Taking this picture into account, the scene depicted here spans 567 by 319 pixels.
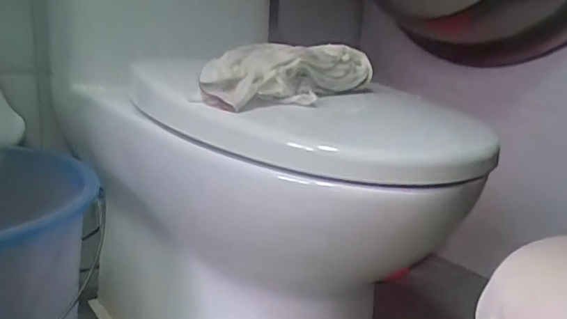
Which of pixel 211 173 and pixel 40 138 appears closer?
pixel 211 173

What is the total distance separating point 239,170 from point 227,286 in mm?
179

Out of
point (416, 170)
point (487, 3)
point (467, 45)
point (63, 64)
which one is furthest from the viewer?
point (467, 45)

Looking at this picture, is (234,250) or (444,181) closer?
(444,181)

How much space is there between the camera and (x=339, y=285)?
0.564m

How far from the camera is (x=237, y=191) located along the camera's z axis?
20.35 inches

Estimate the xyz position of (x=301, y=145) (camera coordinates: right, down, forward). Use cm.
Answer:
(1.6, -1.3, 45.1)

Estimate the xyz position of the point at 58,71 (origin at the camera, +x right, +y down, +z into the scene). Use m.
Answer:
(-0.377, -0.147, 0.861)

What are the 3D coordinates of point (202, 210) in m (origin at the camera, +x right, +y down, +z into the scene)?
(-0.091, 0.057, 0.577)

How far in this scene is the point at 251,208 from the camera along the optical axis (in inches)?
20.49

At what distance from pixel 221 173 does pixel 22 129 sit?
493 millimetres

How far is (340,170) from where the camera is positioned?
1.423ft

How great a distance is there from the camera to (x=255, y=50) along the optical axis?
0.542 m

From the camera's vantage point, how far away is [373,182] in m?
0.436

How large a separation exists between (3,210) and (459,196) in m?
0.627

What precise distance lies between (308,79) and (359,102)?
0.087 metres

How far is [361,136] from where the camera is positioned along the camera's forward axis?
1.986 ft

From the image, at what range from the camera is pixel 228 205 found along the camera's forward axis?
540 millimetres

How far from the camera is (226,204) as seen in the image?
0.541m

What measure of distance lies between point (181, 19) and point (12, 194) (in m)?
0.351

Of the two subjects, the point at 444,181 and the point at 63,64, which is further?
the point at 63,64

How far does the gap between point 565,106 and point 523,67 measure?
121 mm

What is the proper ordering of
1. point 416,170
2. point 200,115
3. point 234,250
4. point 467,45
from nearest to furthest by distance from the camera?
1. point 416,170
2. point 200,115
3. point 234,250
4. point 467,45
